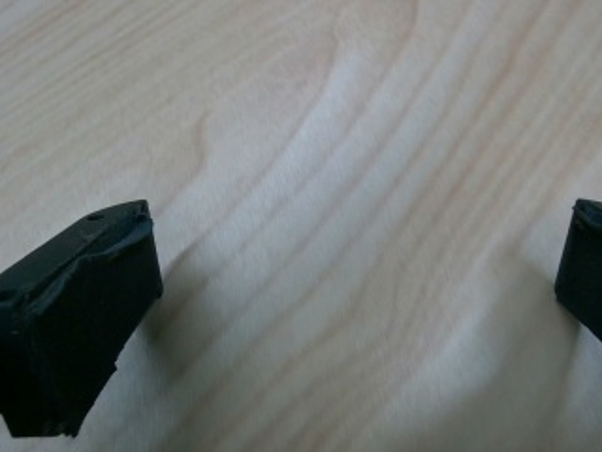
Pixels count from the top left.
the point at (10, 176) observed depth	0.11 m
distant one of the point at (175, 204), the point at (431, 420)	the point at (175, 204)
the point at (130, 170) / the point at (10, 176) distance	0.03 m
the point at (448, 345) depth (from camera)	0.09 m
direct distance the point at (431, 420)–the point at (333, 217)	0.05 m
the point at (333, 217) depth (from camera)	0.10 m
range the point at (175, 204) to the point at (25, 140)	0.05 m
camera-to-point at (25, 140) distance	0.12 m
